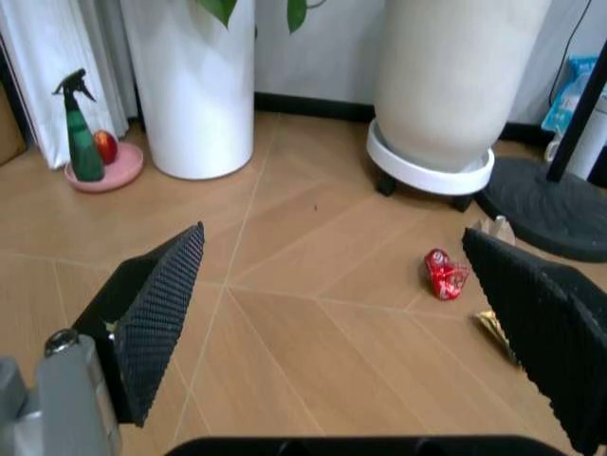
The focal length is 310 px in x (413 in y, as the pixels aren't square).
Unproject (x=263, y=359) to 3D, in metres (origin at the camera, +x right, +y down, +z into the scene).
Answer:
(-0.070, 0.182, 0.581)

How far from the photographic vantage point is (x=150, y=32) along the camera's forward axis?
780 millimetres

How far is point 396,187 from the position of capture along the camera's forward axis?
39.64 inches

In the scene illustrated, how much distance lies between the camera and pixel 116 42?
1.069m

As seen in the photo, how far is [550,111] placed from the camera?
1155mm

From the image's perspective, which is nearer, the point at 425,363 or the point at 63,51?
the point at 425,363

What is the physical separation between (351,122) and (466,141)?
59.3 cm

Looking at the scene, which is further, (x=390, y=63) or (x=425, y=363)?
(x=390, y=63)

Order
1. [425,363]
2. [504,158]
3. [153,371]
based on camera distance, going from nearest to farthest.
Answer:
[153,371] → [425,363] → [504,158]

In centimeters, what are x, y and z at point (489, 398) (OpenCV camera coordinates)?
(34.7, 23.0, 55.6)

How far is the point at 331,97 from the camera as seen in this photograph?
1.327 m

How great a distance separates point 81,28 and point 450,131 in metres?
1.036

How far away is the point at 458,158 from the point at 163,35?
816mm

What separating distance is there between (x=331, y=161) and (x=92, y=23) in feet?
2.601

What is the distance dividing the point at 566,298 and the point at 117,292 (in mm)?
120

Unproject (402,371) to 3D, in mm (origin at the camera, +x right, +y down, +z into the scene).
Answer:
(195, 201, 581)

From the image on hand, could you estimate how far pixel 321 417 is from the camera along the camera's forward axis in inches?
20.39

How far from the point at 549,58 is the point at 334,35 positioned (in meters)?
0.832

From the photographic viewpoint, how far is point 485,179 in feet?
2.946

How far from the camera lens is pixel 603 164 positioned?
3.523 ft

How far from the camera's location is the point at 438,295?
70.7cm

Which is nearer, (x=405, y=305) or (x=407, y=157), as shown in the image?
(x=405, y=305)

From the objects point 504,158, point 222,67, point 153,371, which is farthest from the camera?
point 504,158
